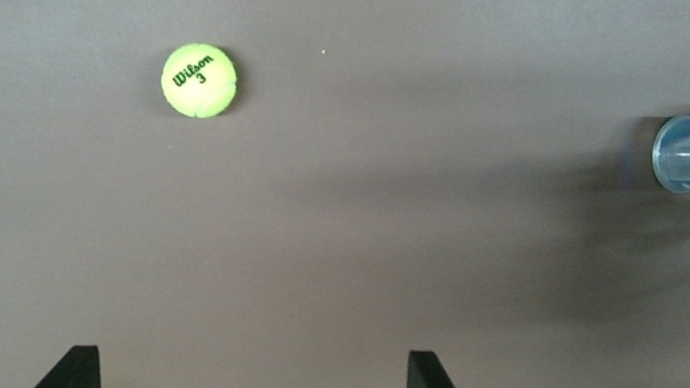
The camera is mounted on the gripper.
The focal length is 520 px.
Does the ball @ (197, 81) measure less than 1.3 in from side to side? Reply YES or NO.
NO
